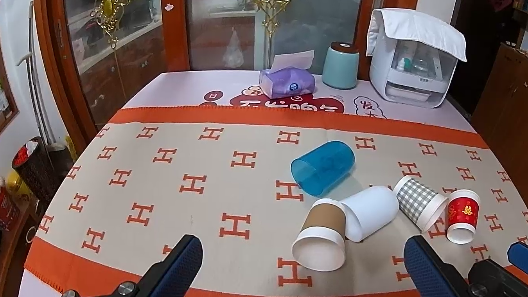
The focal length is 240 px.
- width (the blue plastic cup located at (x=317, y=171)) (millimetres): 71
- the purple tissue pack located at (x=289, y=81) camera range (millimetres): 626
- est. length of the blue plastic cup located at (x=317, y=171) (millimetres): 113
